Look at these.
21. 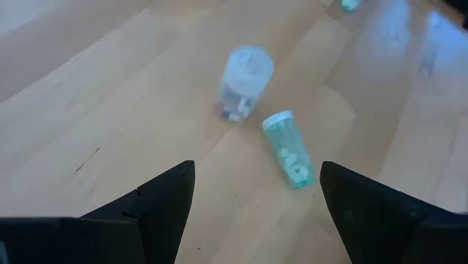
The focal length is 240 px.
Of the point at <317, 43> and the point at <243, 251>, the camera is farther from the point at <317, 43>.
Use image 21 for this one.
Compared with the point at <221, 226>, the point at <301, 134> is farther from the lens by 4.7 cm.
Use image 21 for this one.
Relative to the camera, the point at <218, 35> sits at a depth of 24.6 cm.
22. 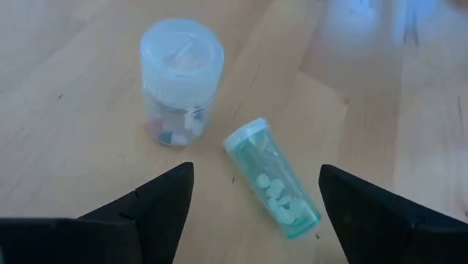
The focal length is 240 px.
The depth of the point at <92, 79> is 14.0 cm.
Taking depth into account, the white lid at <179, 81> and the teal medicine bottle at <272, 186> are 7.6 cm apart.
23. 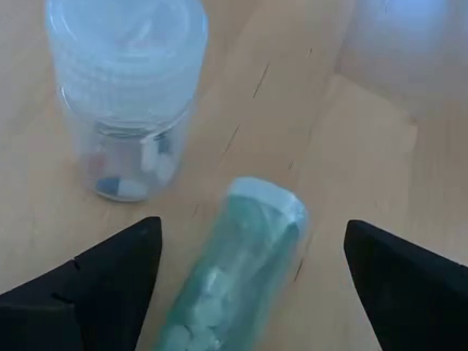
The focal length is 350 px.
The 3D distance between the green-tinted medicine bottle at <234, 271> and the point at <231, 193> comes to 2.9 cm.
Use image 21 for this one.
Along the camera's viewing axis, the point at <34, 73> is 18.6 cm out.
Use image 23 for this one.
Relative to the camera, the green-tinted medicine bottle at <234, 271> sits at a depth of 10.3 cm.
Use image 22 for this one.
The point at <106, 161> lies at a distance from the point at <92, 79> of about 5.3 cm.
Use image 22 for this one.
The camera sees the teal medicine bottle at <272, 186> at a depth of 12.9 cm.
